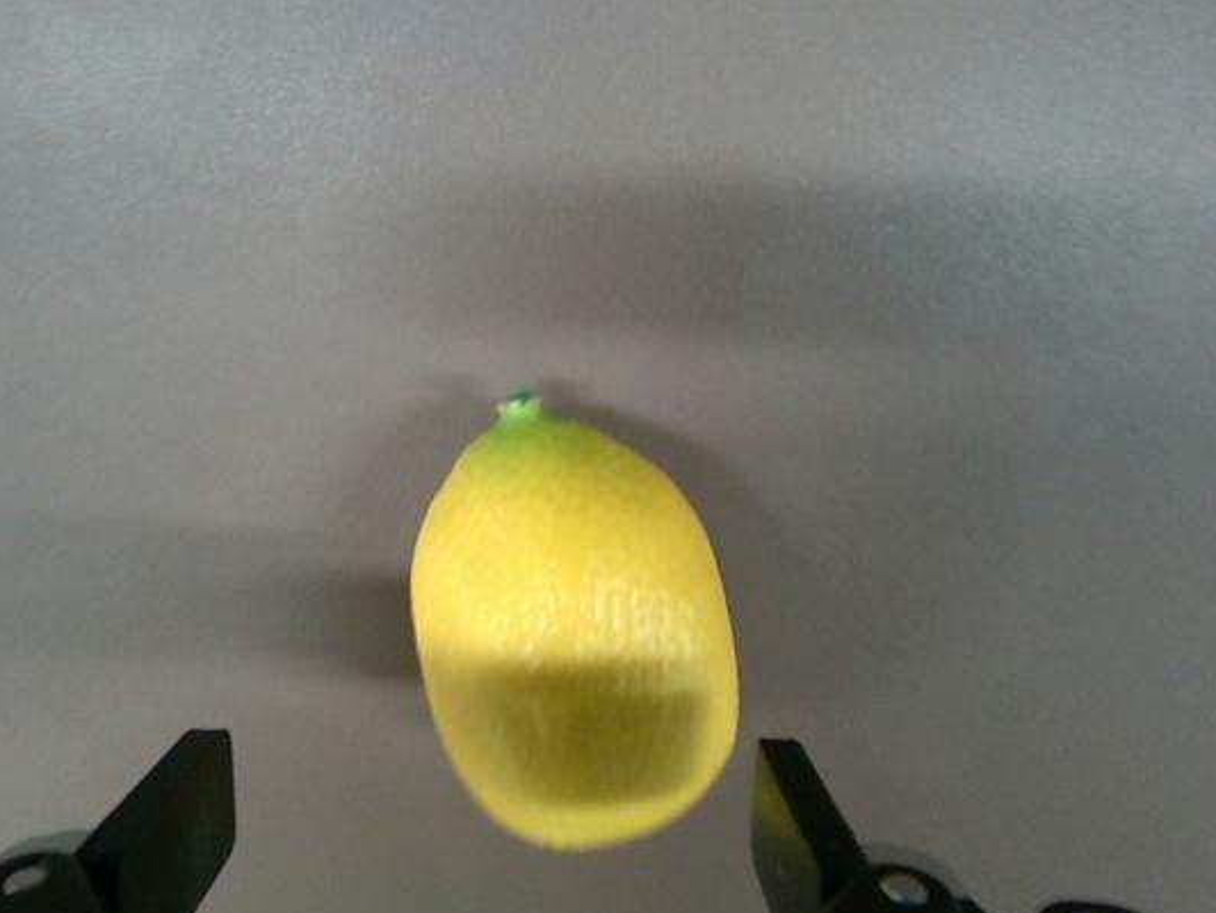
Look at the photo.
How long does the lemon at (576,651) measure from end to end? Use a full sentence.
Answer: The estimated length of the lemon at (576,651) is 9.0 cm.
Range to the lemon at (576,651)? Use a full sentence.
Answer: From the lens, the lemon at (576,651) is about 15.3 cm away.
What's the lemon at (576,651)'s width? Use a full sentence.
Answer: The lemon at (576,651) measures 5.9 cm across.
